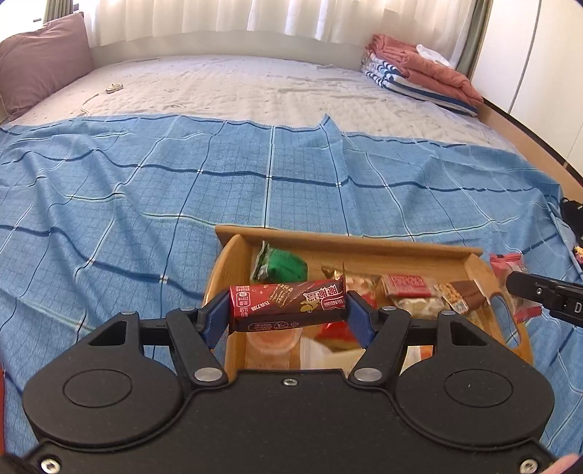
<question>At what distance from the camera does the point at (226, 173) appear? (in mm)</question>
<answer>About 400 millimeters</answer>
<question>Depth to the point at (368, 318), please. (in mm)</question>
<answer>About 102 millimeters</answer>
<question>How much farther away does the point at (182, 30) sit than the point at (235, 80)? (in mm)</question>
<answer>About 193 millimeters</answer>
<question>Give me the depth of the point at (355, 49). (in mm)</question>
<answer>About 1212 millimeters</answer>
